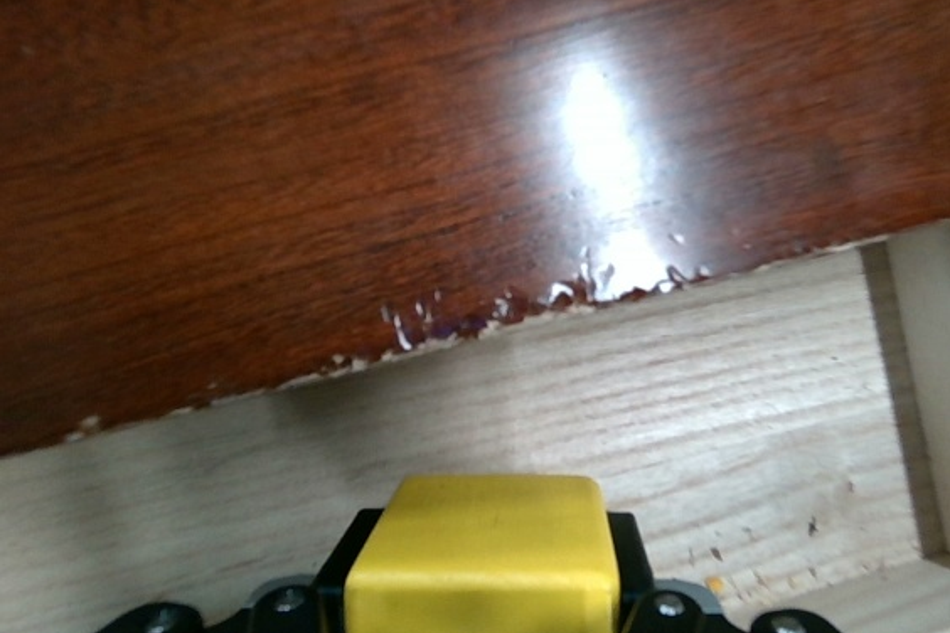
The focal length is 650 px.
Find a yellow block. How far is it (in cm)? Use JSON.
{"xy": [480, 590], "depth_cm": 11.6}
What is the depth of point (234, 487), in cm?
19.7
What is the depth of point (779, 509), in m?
0.22
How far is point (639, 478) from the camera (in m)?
0.21
